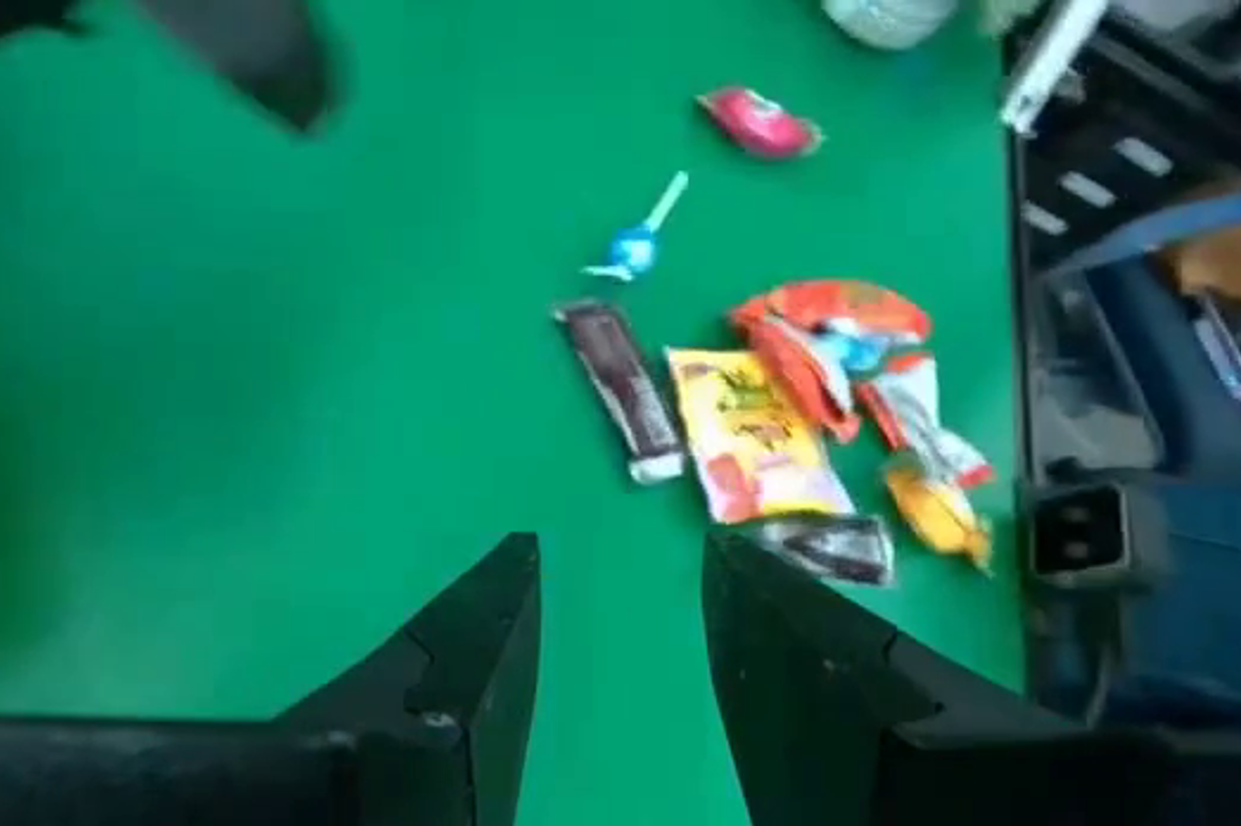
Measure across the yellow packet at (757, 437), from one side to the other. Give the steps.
Actual span ≈ 7.6 cm
Opposite edges: (729, 352), (782, 512)
Span in the image = √((782 - 729)² + (512 - 352)²) = 169 px
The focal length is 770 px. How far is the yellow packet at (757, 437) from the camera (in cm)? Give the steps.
Distance = focal length × actual span / span in the image = 770 × 7.6 / 169 = 34.6 cm
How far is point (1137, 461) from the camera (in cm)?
105.1
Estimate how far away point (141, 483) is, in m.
0.251
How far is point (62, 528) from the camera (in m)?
0.239
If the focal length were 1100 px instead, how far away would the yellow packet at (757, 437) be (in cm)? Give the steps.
Distance = focal length × actual span / span in the image = 1100 × 7.6 / 169 = 49.5 cm
